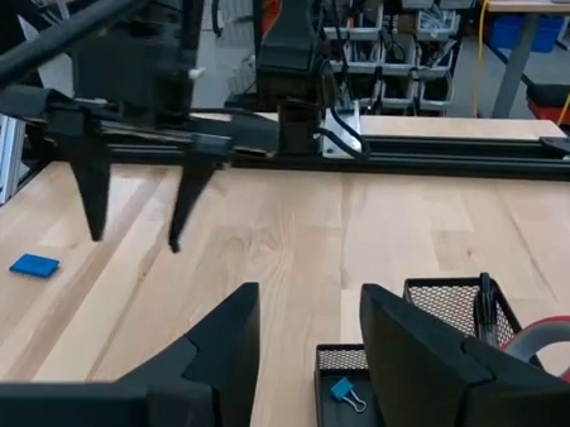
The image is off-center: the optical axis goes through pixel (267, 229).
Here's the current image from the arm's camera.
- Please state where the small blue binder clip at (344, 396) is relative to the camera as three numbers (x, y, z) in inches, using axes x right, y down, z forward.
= (2.1, 4.7, 11.4)
